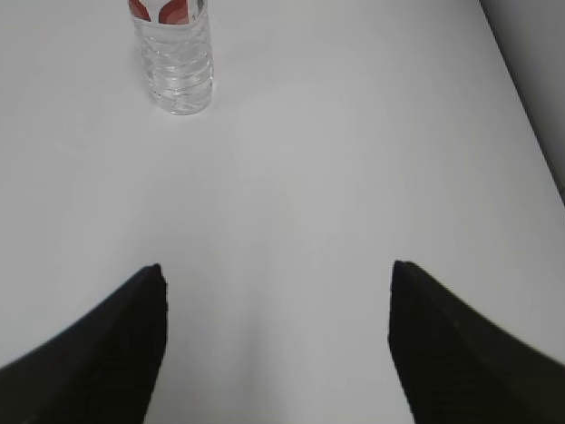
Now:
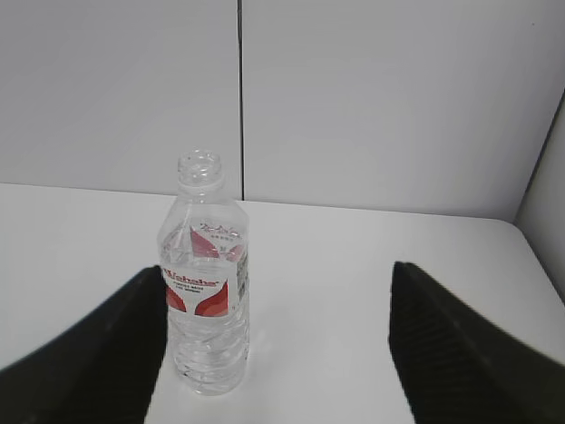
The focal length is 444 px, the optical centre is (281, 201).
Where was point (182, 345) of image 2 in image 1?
[151, 61]
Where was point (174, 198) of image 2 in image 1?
out of view
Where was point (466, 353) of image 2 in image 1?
on the gripper
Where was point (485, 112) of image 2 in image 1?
out of view
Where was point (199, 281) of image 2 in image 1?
out of view
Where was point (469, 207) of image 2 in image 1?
out of view
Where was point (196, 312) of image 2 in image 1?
[159, 20]
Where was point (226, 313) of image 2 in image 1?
[187, 22]
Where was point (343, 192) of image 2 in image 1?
out of view
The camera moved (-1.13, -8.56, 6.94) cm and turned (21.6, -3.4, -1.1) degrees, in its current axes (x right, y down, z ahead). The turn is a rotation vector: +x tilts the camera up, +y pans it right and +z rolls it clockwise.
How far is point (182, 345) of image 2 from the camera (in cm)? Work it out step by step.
Match in image 1: (151, 61)
Lens distortion: small
Without the rotation = (151, 61) rotated by (-21.6, 3.4, 1.1) degrees = (185, 232)
Parallax in y = 232 - 345 = -113 px
Pixels from centre = 232 - 201 = 31 px
Depth = (focal length × move down - pixels from centre × move ahead) / parallax = (444 × (-8.56) - 31 × 6.94) / (-113) = (-3800.64 - 215.14) / (-113) = -4015.78 / (-113) = 35.5 cm
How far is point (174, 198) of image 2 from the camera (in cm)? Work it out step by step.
Match in image 1: out of view, so can't triangulate
Estimated depth ≈ 63.3 cm
